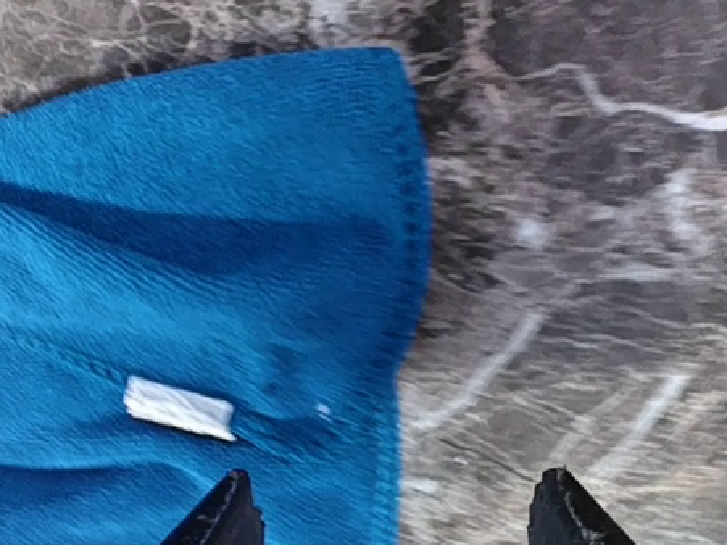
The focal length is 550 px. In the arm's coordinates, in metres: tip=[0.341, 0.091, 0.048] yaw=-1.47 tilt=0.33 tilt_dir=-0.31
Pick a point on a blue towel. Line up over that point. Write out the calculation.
Blue towel: pixel (207, 229)
Going straight down, the gripper lands at: (379, 422)
Error right in the picture: about -0.036 m
Error up in the picture: about 0.046 m
Picture right, in the arm's axes = (cos(yaw), sin(yaw)) = (cos(-1.47), sin(-1.47)) = (0.101, -0.995)
Picture up, in the arm's axes = (-sin(yaw), cos(yaw)) = (0.995, 0.101)
Move = error right * picture right + error up * picture up = -0.036 * (0.101, -0.995) + 0.046 * (0.995, 0.101) = (0.042, 0.040) m
New position = tip + move = (0.341, 0.091) + (0.042, 0.040) = (0.383, 0.131) m
Distance to move = sqrt(0.042^2 + 0.040^2) = 0.058 m
Lined up before moving (within 0.02 m)? 0.058 >= 0.02, so no
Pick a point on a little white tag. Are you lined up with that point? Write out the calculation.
Little white tag: pixel (153, 402)
Going straight down, the gripper lands at: (379, 422)
Error right in the picture: about -0.052 m
Error up in the picture: about 0.007 m
Picture right, in the arm's axes = (cos(yaw), sin(yaw)) = (cos(-1.47), sin(-1.47)) = (0.101, -0.995)
Picture up, in the arm's axes = (-sin(yaw), cos(yaw)) = (0.995, 0.101)
Move = error right * picture right + error up * picture up = -0.052 * (0.101, -0.995) + 0.007 * (0.995, 0.101) = (0.002, 0.052) m
New position = tip + move = (0.341, 0.091) + (0.002, 0.052) = (0.343, 0.143) m
Distance to move = sqrt(0.002^2 + 0.052^2) = 0.052 m
Lined up (within 0.02 m)? 0.052 >= 0.02, so no
